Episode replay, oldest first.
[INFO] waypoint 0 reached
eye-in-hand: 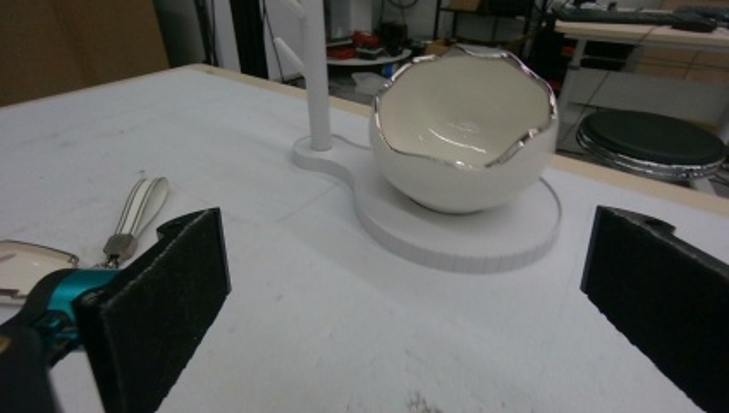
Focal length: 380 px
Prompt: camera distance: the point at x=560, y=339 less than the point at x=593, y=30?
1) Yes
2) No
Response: 1) Yes

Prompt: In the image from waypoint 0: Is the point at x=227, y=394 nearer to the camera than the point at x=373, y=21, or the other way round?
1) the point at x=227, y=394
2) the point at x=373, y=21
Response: 1) the point at x=227, y=394

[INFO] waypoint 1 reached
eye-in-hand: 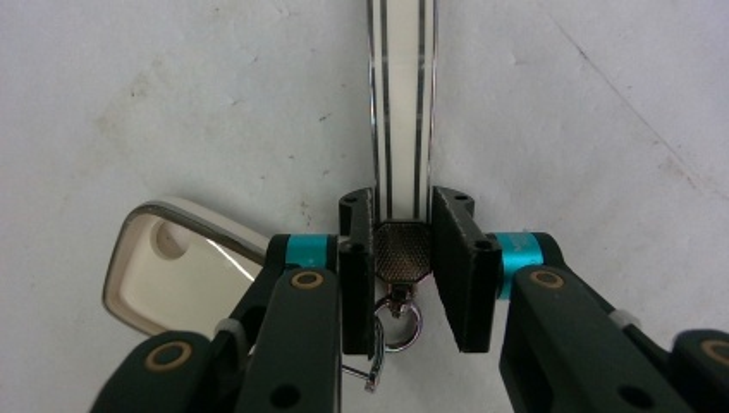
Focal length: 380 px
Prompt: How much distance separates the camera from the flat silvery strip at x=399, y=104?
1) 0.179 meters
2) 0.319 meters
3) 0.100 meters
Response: 3) 0.100 meters

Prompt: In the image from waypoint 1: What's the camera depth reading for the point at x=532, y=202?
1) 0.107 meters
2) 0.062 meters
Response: 1) 0.107 meters

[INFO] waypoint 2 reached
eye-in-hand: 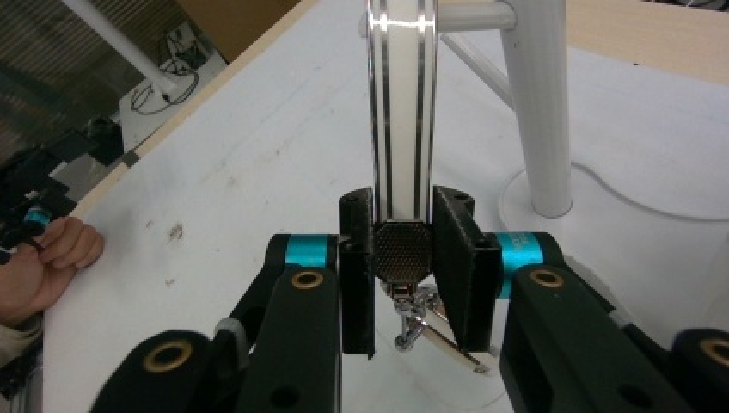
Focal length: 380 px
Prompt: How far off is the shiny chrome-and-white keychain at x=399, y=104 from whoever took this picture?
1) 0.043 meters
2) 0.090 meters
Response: 2) 0.090 meters

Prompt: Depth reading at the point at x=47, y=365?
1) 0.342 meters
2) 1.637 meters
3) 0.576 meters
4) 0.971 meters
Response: 1) 0.342 meters

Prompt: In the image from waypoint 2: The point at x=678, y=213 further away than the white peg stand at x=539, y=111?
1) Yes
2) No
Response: 1) Yes

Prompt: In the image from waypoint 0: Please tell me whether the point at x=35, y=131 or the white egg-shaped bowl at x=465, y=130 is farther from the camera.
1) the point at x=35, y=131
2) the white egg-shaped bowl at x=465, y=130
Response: 1) the point at x=35, y=131

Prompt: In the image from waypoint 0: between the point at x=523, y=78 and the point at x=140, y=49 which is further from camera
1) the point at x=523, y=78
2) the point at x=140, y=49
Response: 2) the point at x=140, y=49

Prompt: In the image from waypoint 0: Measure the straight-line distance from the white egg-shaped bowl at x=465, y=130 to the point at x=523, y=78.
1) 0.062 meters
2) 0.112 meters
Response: 1) 0.062 meters

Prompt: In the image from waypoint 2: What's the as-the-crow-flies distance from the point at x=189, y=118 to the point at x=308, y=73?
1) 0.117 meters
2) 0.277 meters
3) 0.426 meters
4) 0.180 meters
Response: 4) 0.180 meters

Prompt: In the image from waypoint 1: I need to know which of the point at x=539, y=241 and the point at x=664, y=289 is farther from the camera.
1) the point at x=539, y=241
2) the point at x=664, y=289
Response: 2) the point at x=664, y=289

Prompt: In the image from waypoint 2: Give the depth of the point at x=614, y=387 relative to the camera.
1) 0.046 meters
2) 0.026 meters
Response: 1) 0.046 meters

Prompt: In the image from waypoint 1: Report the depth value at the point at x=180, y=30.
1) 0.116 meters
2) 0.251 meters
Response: 1) 0.116 meters

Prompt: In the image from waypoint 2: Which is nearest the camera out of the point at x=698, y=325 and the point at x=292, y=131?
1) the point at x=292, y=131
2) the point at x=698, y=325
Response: 2) the point at x=698, y=325

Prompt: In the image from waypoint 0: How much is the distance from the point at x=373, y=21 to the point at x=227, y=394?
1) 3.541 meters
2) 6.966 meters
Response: 1) 3.541 meters

